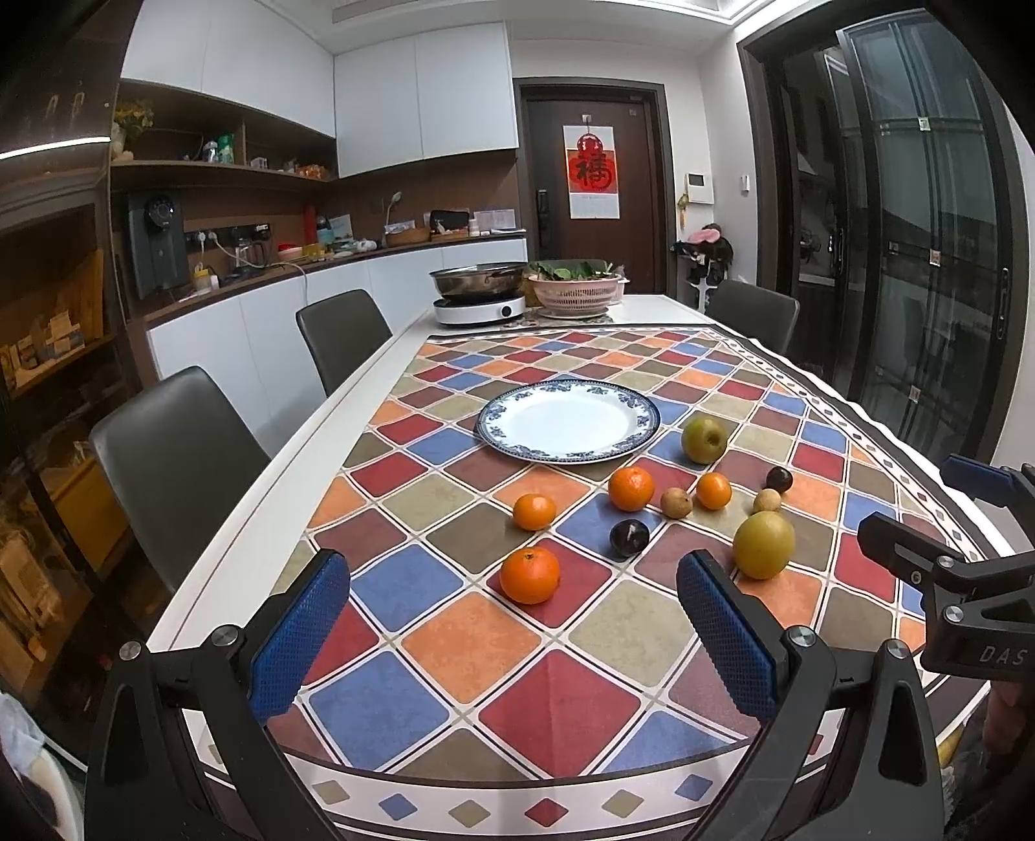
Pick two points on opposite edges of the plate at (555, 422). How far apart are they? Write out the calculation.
Actual span ≈ 21.7 cm
Edge pixels: (478, 421), (660, 421)
Apparent span = 660 − 478 = 182 px
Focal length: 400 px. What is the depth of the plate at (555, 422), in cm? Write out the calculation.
Distance = focal length × actual span ÷ apparent span = 400 × 21.7 ÷ 182 = 47.7 cm
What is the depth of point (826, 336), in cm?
142.5
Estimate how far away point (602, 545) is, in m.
0.30
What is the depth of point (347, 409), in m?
0.59
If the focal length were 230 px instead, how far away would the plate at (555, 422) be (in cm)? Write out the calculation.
Distance = focal length × actual span ÷ apparent span = 230 × 21.7 ÷ 182 = 27.4 cm
